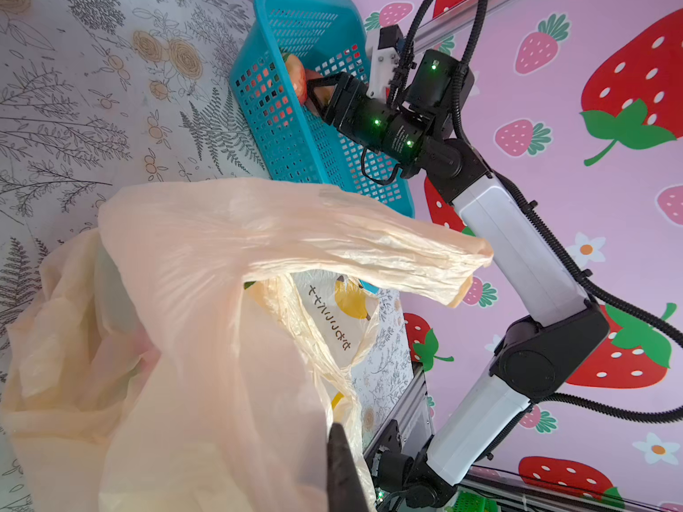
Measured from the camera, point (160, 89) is 31.0 cm away.
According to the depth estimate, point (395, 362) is 69.4 cm from the camera.
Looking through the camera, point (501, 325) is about 70.3 cm away.
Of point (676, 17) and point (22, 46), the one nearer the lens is point (22, 46).
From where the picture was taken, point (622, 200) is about 56.4 cm away.
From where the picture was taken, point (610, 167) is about 56.6 cm away.
